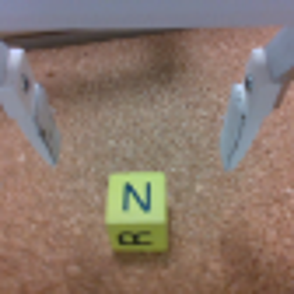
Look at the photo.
the yellow block width across (millimetres): 33
